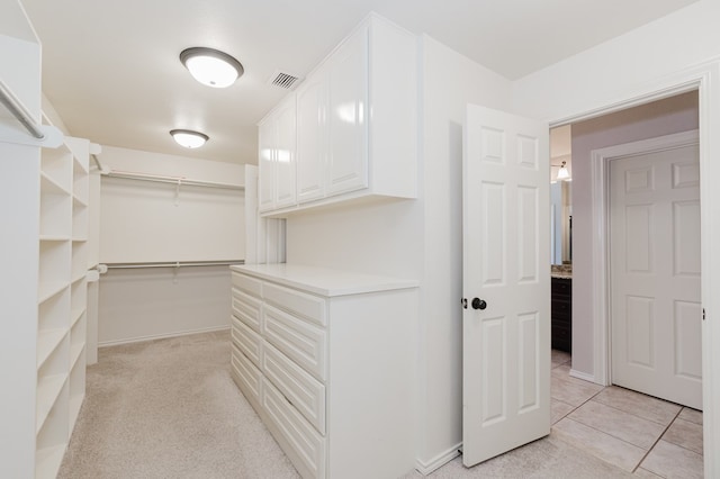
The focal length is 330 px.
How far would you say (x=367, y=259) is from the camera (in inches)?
88.6

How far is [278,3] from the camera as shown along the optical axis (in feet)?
5.47

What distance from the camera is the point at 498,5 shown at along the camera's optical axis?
5.42 ft

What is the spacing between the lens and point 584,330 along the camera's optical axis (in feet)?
10.1

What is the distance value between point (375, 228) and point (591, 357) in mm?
2464

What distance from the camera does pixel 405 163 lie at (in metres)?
1.86

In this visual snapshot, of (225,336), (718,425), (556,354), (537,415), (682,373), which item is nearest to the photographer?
(718,425)

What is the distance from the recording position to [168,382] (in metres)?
2.99

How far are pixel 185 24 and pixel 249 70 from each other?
0.52 m

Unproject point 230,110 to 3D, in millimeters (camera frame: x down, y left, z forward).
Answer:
(-1172, 1182, 3010)

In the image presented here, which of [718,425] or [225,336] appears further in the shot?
[225,336]

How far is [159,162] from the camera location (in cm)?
441

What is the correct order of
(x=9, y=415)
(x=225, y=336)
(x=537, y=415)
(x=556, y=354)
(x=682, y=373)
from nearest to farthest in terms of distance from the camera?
(x=9, y=415), (x=537, y=415), (x=682, y=373), (x=556, y=354), (x=225, y=336)

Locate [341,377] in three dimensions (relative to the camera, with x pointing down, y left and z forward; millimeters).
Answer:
(669, 90, 1606)

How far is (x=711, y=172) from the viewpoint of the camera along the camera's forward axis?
1.57 m

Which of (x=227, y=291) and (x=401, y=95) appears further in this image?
(x=227, y=291)

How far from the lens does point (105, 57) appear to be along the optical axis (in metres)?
2.15

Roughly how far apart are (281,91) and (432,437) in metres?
2.60

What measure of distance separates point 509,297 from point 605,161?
1.99m

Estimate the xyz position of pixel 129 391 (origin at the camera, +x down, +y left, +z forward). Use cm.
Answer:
(129, 194, 280)

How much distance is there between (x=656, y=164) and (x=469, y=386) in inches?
98.5

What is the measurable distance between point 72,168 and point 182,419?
187 centimetres
